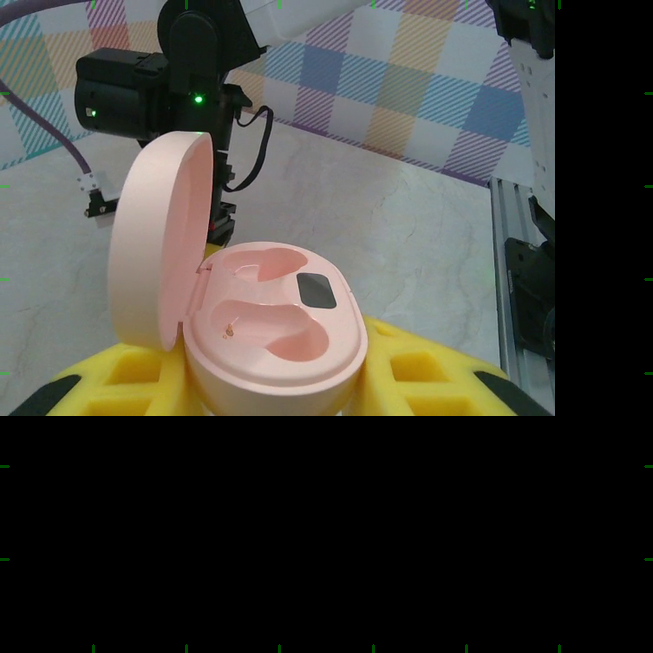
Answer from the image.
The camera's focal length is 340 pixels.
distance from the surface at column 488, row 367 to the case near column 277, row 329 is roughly 0.041 meters
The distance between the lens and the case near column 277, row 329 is 0.074 meters.
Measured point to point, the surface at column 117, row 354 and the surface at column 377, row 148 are 0.759 meters apart.
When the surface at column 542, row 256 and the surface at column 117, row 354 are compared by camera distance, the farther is the surface at column 542, row 256.
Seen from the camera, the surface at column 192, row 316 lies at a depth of 0.071 meters.
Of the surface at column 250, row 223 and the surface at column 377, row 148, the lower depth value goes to the surface at column 250, row 223.
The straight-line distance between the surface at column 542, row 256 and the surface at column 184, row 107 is 0.439 meters.
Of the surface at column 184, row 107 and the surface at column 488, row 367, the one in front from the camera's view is the surface at column 488, row 367.
